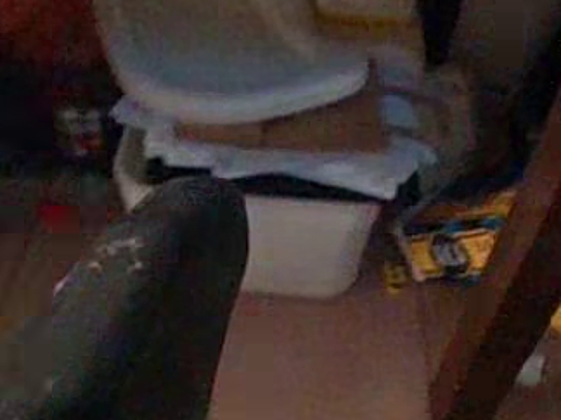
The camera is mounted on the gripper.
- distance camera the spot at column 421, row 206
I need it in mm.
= 994
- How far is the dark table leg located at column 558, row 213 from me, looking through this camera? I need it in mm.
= 565
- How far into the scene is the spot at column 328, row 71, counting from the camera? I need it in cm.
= 91.4
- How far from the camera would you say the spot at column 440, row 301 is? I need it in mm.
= 947
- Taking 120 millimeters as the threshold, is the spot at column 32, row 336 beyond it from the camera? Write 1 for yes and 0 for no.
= 0
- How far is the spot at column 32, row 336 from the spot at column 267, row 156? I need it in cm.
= 79.3
